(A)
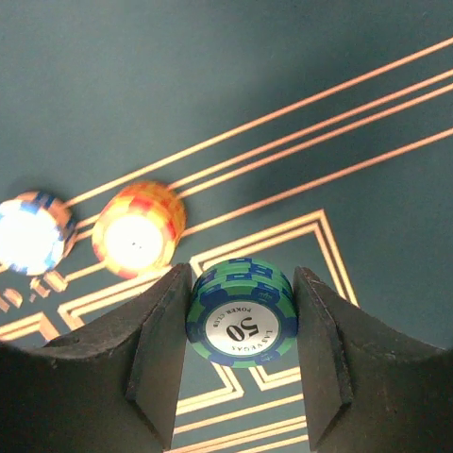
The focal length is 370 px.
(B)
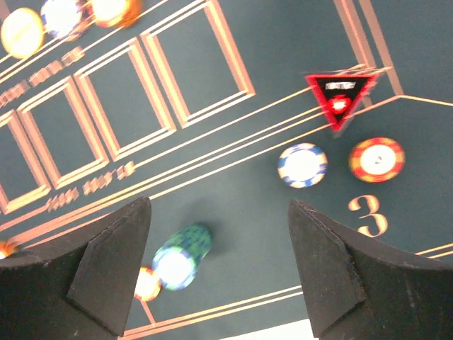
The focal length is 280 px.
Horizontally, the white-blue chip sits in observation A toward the left.
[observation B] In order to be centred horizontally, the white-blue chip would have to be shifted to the left.
